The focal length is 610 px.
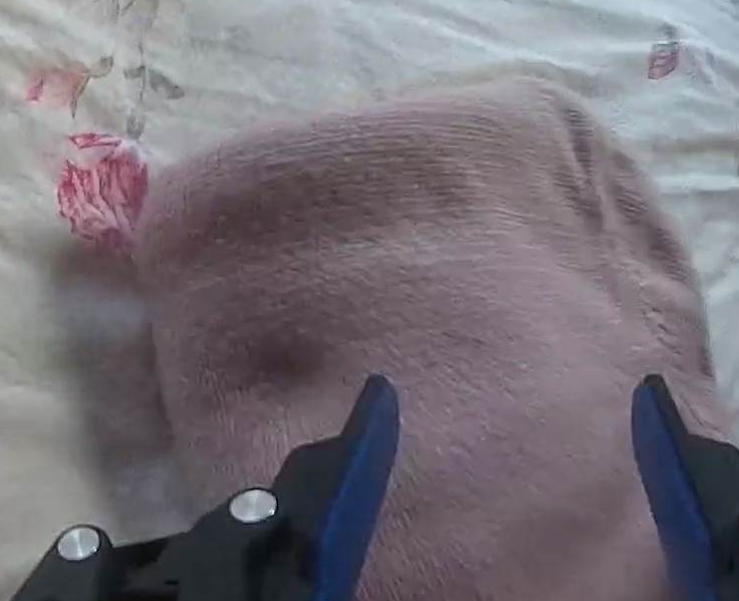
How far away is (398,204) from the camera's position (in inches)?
6.65

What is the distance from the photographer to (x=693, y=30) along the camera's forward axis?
0.459 metres

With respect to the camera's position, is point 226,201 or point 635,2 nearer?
point 226,201

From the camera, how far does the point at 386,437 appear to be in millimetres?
113

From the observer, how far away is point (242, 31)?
211mm

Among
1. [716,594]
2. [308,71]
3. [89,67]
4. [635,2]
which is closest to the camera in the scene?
[716,594]

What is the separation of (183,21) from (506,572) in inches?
7.93

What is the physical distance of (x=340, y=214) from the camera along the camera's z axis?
6.38 inches

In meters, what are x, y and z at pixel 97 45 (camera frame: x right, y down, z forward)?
(-0.096, -0.080, 0.178)

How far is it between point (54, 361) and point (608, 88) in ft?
1.133

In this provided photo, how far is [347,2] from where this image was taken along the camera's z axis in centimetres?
25.5

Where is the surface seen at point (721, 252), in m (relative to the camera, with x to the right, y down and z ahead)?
(0.230, -0.029, 0.354)

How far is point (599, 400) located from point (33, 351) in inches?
6.16

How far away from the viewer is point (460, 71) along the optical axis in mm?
281

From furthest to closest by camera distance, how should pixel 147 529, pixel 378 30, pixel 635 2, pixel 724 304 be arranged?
pixel 635 2
pixel 724 304
pixel 378 30
pixel 147 529

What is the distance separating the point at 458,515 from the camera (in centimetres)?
14.2

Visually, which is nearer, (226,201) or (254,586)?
(254,586)

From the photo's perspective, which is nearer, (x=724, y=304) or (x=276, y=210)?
(x=276, y=210)

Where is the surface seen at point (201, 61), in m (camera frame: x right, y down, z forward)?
(-0.062, -0.080, 0.197)

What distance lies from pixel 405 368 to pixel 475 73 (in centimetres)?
19.0

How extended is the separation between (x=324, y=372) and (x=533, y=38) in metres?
0.273

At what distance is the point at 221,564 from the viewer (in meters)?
0.072

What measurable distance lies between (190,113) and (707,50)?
48.5 cm
